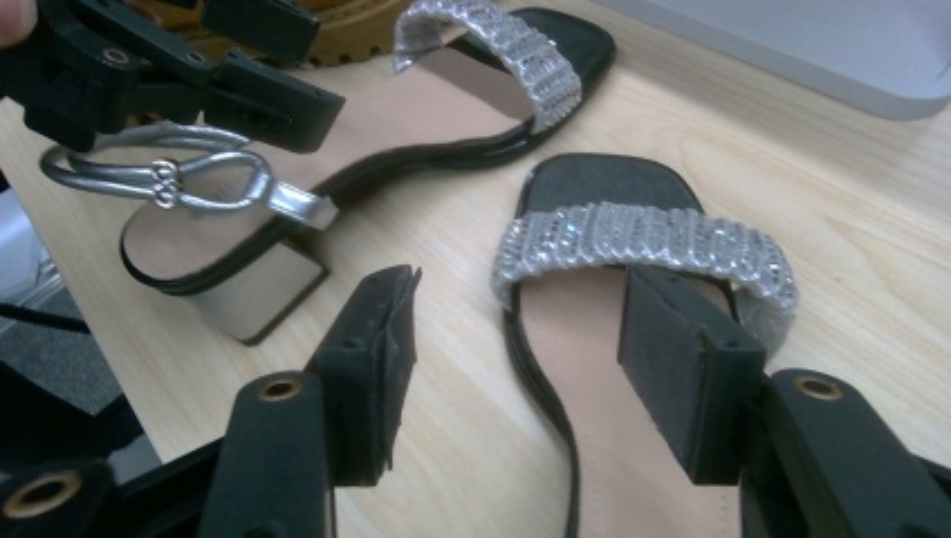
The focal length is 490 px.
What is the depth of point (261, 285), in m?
0.23
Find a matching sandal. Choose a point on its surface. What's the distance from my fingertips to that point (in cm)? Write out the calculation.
Where the fingertips would meet: pixel (513, 297), depth: about 11.2 cm
Matching sandal: pixel (207, 252), depth: about 18.9 cm
Ahead = object depth - fingertip depth = 18.9 - 11.2 = 7.7 cm
Right of the fingertips: about -11.3 cm
Down from the fingertips: about -1.3 cm
Straight-line distance = sqrt(ahead^2 + right^2 + down^2) = sqrt(7.7^2 + (-11.3)^2 + (-1.3)^2) = 13.7 cm
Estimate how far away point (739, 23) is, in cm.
24.9
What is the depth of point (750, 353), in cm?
7.1
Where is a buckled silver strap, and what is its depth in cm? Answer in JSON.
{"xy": [155, 182], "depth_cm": 17.7}
